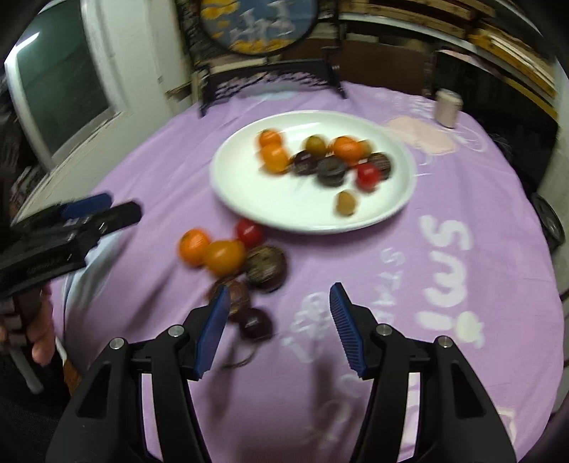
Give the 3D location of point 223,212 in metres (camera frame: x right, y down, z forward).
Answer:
(-0.068, -0.023, 0.252)

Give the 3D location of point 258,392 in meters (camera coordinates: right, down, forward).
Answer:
(-0.018, 0.122, 0.133)

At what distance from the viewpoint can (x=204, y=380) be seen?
5.48 inches

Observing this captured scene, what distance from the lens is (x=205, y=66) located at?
17.04 inches

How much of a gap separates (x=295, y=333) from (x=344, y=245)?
0.320 feet

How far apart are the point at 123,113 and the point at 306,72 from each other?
45.68 inches

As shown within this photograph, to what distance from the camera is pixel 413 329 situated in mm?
148

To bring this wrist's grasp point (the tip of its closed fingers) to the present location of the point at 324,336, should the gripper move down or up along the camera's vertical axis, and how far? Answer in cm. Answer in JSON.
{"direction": "down", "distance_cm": 4.7}

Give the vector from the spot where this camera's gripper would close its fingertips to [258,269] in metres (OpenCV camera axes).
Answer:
(-0.020, -0.006, 0.049)

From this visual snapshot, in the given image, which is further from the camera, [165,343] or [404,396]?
[165,343]

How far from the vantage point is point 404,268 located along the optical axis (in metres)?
0.186

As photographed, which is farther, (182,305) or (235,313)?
(182,305)

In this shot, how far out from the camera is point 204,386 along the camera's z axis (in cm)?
13.6

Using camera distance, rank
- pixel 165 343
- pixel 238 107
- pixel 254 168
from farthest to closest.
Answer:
pixel 238 107 → pixel 254 168 → pixel 165 343

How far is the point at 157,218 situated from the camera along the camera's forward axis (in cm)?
25.0

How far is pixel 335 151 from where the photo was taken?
25.9 cm

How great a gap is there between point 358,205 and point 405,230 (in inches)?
2.40

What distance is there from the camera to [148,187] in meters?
0.304

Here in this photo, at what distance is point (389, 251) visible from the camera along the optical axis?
0.654 feet

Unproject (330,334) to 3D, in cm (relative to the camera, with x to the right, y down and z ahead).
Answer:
(3.9, 8.2, 15.9)

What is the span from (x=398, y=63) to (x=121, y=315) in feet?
4.461

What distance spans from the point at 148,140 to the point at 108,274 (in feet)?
1.263

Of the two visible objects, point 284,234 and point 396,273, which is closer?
point 396,273

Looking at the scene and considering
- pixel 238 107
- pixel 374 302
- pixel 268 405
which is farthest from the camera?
pixel 238 107

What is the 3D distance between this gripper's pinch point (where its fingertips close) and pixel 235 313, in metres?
0.056

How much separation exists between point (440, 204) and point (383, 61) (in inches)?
41.90

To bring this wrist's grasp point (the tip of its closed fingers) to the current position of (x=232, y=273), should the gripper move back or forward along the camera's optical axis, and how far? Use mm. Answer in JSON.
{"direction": "forward", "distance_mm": 55}
